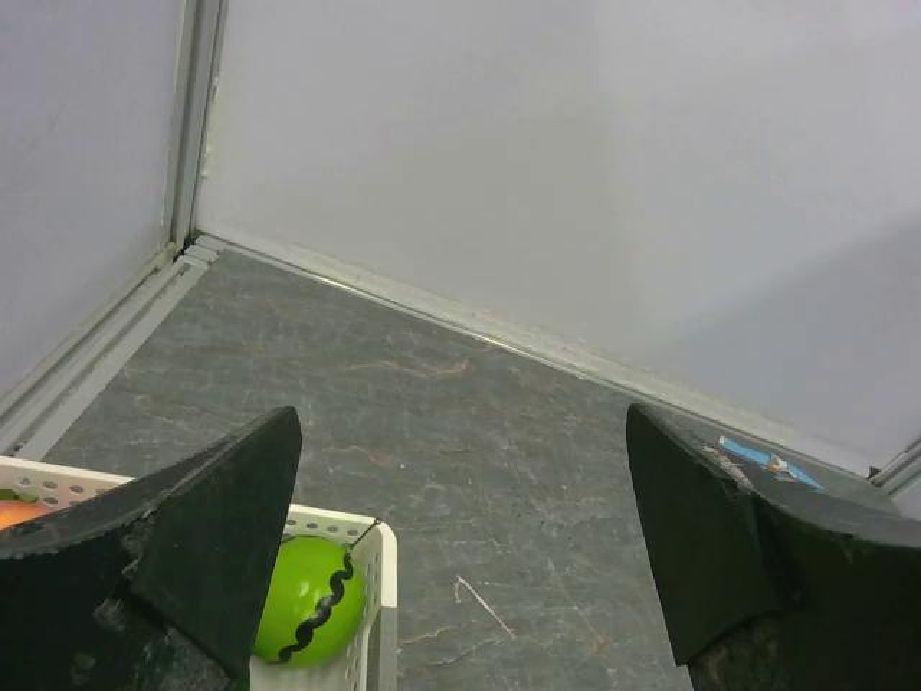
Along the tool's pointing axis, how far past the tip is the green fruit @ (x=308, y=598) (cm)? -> Moving straight along its axis, the tool tip reaches the level of the green fruit @ (x=308, y=598) after 1.9 cm.
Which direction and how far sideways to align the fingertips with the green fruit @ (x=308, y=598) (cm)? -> Measured sideways from the fingers, the position of the green fruit @ (x=308, y=598) is 9.6 cm left.
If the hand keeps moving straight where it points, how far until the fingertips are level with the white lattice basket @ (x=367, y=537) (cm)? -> The forward offset of the white lattice basket @ (x=367, y=537) from the gripper's fingertips along the tool axis is 6.9 cm.
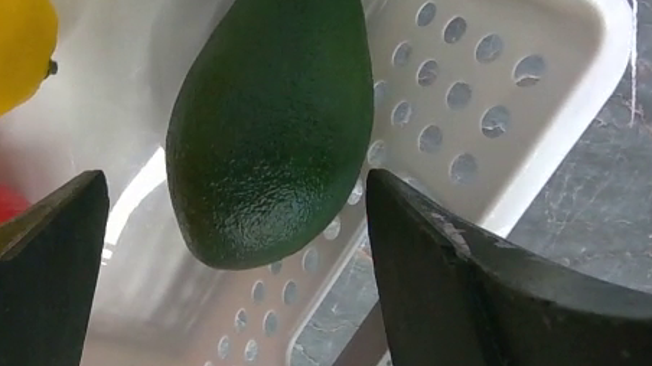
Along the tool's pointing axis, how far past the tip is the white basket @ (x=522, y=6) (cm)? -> Moving straight along its axis, the tool tip reaches the level of the white basket after 2.8 cm.
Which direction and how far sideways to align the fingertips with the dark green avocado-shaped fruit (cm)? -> Measured sideways from the fingers, the position of the dark green avocado-shaped fruit is 1.0 cm right.
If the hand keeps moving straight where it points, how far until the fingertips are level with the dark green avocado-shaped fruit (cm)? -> The forward offset of the dark green avocado-shaped fruit from the gripper's fingertips along the tool axis is 1.0 cm.
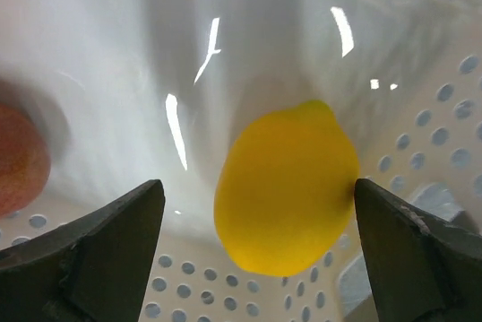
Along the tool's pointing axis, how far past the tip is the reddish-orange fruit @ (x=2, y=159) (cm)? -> Moving straight along its axis, the tool tip reaches the level of the reddish-orange fruit @ (x=2, y=159) after 1.1 cm.
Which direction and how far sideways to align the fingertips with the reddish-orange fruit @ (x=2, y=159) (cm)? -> Measured sideways from the fingers, the position of the reddish-orange fruit @ (x=2, y=159) is 11.2 cm left.
